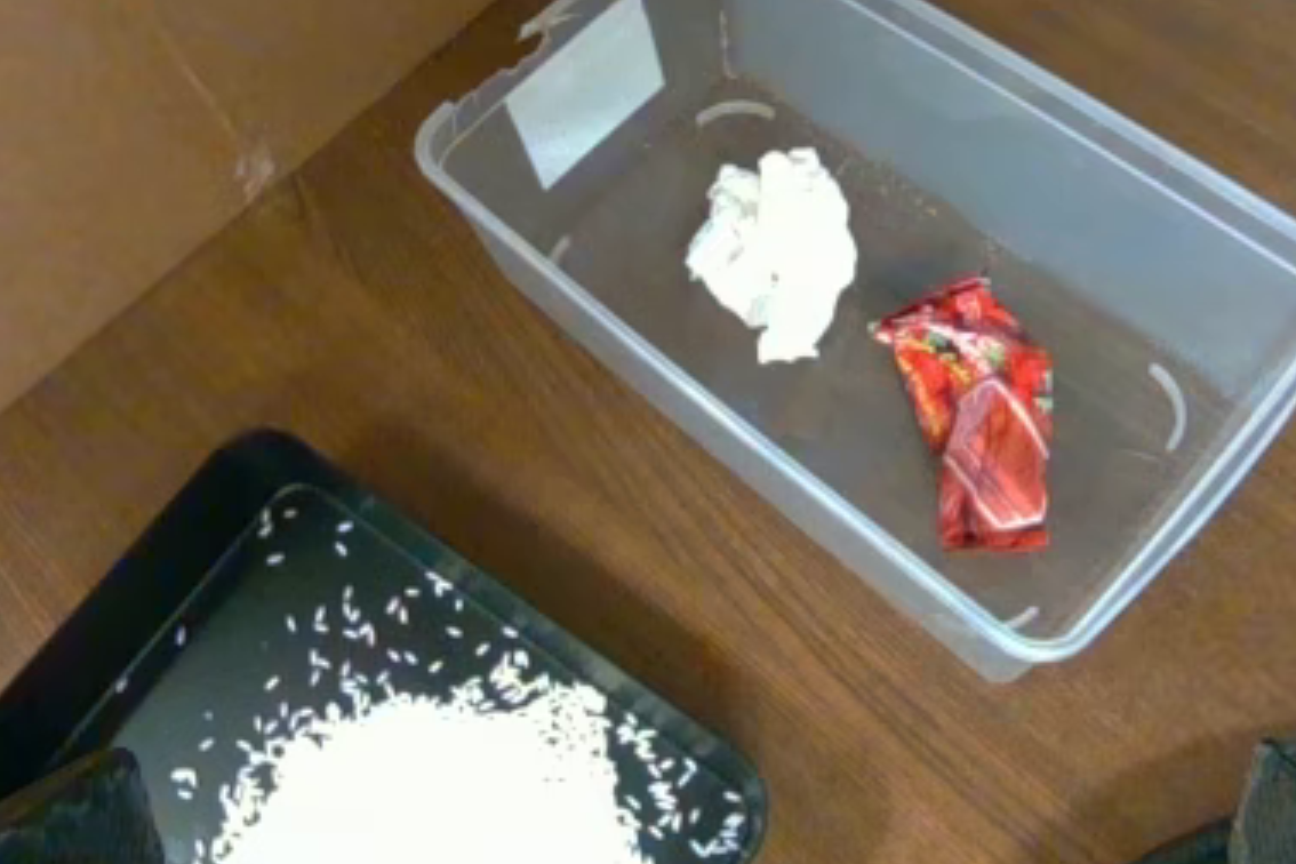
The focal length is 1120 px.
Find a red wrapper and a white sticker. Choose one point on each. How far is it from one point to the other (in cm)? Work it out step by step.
Red wrapper: at (972, 361), depth ≈ 44.1 cm
White sticker: at (601, 80), depth ≈ 50.8 cm
Difference across the image ≈ 20.2 cm
Depth difference = 50.8 - 44.1 = 6.7 cm
Total distance = sqrt(difference across the image^2 + depth difference^2) = sqrt(20.2^2 + 6.7^2) = 21.3 cm
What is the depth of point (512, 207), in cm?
50.7
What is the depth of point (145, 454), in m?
0.506
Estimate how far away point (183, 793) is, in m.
0.431
